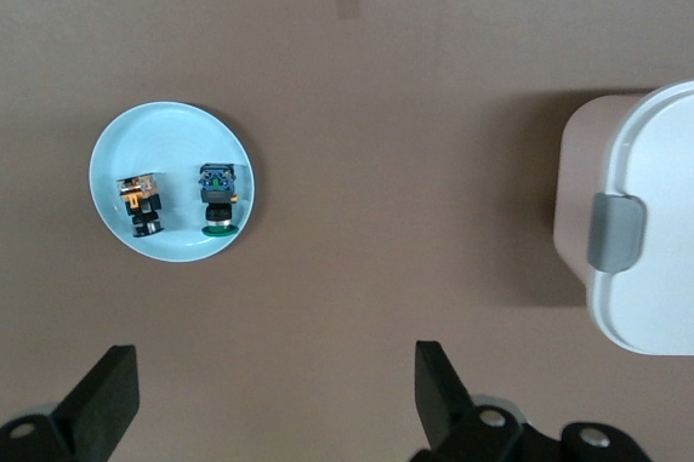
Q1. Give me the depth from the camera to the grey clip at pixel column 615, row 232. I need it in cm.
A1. approximately 37.2 cm

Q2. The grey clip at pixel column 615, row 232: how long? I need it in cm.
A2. approximately 6.7 cm

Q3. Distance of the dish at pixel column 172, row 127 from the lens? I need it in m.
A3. approximately 0.521 m

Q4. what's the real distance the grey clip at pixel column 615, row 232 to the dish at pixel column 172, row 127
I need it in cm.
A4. approximately 43.4 cm

